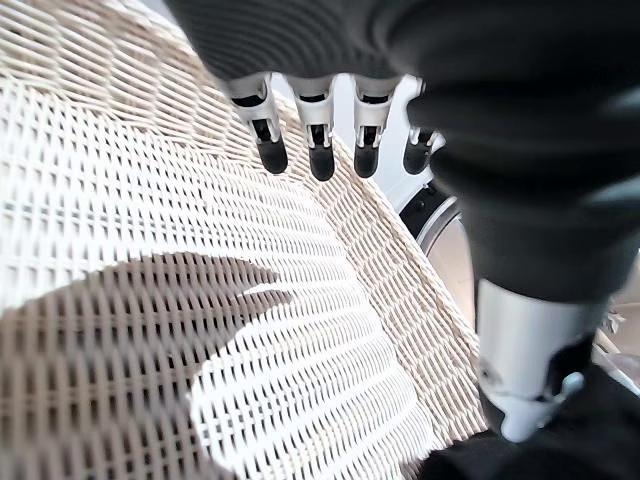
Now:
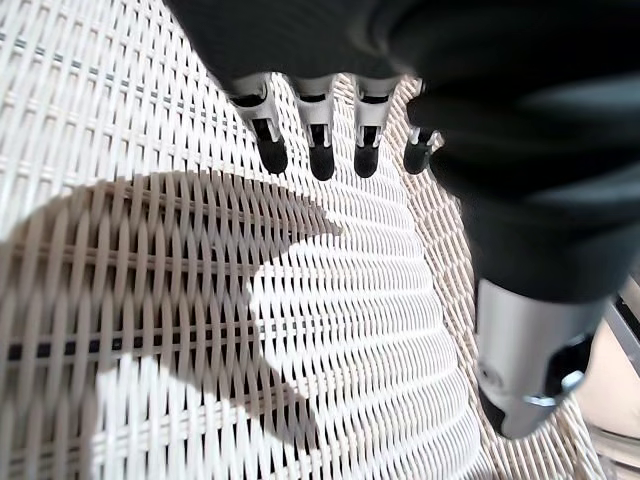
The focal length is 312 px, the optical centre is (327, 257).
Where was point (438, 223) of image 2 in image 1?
[373, 270]
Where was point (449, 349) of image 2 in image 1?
[406, 385]
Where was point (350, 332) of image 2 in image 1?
[316, 396]
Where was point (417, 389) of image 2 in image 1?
[386, 434]
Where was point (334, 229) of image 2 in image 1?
[283, 298]
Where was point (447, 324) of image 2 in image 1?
[400, 361]
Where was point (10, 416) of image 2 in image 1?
out of view
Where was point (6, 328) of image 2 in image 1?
out of view
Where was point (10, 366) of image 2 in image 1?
out of view
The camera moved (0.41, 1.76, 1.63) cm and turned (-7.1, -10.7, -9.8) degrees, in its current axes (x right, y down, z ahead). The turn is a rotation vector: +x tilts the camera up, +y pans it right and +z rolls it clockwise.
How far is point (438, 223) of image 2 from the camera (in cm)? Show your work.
Match in image 1: (373, 270)
Lens distortion: small
Corrected for the turn = (373, 270) rotated by (7.1, 10.7, 9.8) degrees = (435, 244)
Parallax in y = 244 - 223 = 21 px
Pixels from centre = 244 - 257 = -13 px
Depth = (focal length × move down - pixels from centre × move ahead) / parallax = (312 × 1.76 - (-13) × 1.63) / 21 = (549.12 - (-21.19)) / 21 = 570.31 / 21 = 27.2 cm
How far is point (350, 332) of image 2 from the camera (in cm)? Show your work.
Match in image 1: (316, 396)
Lens distortion: small
Corrected for the turn = (316, 396) rotated by (7.1, 10.7, 9.8) degrees = (354, 354)
Parallax in y = 354 - 332 = 22 px
Pixels from centre = 354 - 257 = 97 px
Depth = (focal length × move down - pixels from centre × move ahead) / parallax = (312 × 1.76 - 97 × 1.63) / 22 = (549.12 - 158.11) / 22 = 391.01 / 22 = 17.8 cm
